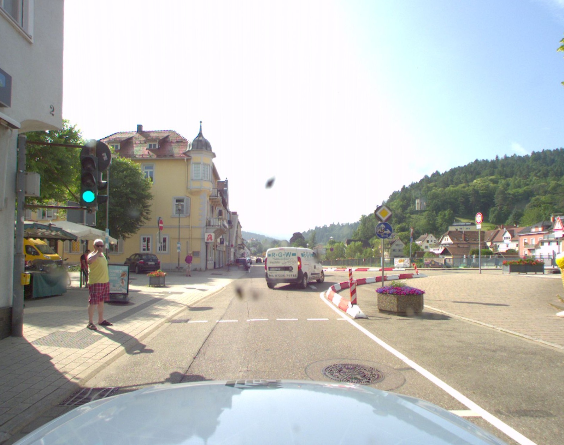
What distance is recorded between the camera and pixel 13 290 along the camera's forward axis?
17.4ft

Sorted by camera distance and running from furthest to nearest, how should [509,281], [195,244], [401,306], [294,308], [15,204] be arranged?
[195,244] → [509,281] → [294,308] → [401,306] → [15,204]

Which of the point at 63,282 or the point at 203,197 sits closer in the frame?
the point at 63,282

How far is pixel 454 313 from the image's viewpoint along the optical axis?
904cm

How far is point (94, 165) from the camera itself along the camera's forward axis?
18.8ft

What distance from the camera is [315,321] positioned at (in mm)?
7577

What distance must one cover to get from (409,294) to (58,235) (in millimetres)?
11372

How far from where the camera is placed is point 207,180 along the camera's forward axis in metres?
31.6

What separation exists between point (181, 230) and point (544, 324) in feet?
91.5

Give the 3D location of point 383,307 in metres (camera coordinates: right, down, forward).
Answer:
(2.40, 2.03, 8.40)

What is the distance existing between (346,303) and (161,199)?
26.2 meters

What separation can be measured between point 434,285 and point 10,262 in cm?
1428

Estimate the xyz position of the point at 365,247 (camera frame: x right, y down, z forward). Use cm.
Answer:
(209, 65, 906)

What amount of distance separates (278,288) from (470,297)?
7.17 metres

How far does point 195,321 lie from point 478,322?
631 cm

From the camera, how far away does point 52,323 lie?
6.23 m

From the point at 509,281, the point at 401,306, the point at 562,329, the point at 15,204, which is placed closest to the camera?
the point at 15,204

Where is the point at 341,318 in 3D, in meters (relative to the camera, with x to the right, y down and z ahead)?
(1.36, 2.24, 8.11)

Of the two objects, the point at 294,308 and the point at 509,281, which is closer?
the point at 294,308

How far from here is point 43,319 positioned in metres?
6.60

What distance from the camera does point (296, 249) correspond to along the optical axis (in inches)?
585

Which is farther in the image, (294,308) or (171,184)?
(171,184)

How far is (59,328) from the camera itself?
19.5 ft
